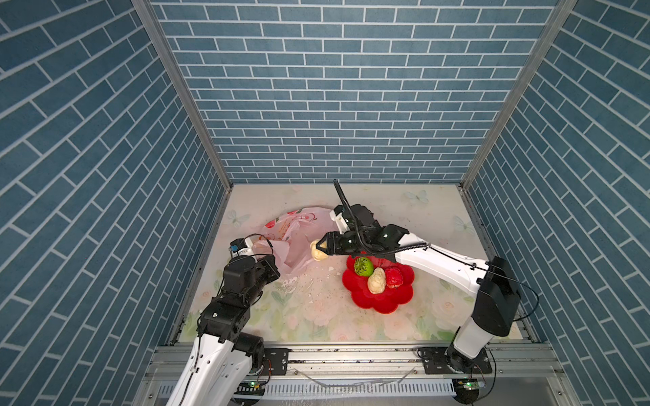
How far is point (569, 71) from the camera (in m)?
0.716
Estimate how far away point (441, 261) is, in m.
0.515
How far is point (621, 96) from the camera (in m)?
0.585
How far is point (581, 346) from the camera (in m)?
0.683
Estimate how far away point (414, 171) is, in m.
1.218
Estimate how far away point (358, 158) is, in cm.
115.3
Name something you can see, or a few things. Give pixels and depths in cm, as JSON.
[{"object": "aluminium base rail", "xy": [541, 376], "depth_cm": 75.1}, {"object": "white cable duct", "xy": [428, 385], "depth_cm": 71.8}]
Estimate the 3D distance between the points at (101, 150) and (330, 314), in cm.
77.8
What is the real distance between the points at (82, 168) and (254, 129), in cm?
58.5
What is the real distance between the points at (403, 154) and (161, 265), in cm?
102.0
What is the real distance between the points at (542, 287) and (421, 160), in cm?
65.6
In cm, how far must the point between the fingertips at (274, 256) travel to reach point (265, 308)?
22.2
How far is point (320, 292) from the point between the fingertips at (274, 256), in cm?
23.6
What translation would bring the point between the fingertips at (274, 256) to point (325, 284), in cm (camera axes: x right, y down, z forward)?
15.1, 13.1, 14.9
